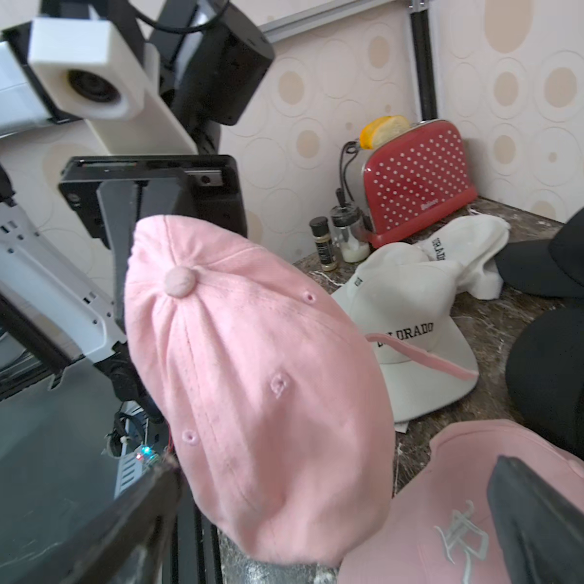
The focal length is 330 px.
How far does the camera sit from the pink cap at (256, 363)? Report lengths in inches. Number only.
5.7

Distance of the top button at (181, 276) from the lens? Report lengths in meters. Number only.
0.153

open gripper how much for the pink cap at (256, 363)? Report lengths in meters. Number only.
0.100

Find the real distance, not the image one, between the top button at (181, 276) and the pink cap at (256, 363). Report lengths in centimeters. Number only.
5.2

